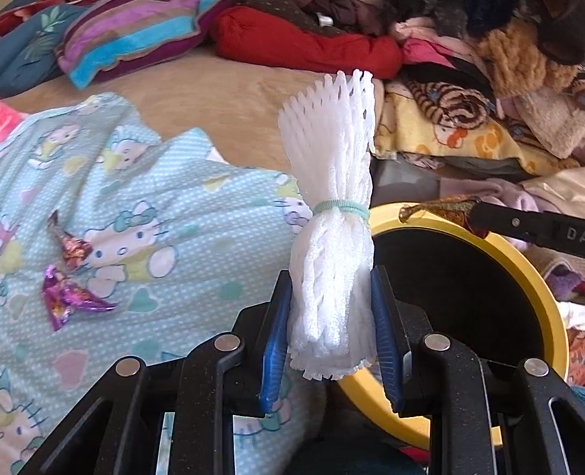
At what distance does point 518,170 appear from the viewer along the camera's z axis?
29.19 inches

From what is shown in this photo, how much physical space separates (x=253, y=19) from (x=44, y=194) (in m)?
0.635

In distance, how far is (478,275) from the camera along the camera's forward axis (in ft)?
1.163

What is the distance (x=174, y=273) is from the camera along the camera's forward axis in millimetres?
285

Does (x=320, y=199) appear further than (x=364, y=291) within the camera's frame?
Yes

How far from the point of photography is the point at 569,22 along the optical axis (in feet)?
1.347

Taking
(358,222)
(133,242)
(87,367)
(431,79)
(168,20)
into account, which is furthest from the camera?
(431,79)

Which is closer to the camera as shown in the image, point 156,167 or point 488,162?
point 156,167

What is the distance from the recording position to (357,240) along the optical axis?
0.386 feet

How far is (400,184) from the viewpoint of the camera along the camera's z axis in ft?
2.763

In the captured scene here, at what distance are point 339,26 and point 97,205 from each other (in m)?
0.821

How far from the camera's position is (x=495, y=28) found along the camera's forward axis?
584 mm

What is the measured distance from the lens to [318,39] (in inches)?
28.50

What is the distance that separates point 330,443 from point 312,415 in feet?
0.113

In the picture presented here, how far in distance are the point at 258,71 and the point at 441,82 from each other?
0.466 metres

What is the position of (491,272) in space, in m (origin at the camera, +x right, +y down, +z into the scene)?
(0.235, 0.047, 0.342)

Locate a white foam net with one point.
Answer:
(332, 273)

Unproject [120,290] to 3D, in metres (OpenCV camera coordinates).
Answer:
(-0.152, 0.050, 0.261)

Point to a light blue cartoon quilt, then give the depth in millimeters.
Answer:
(60, 210), 300 millimeters
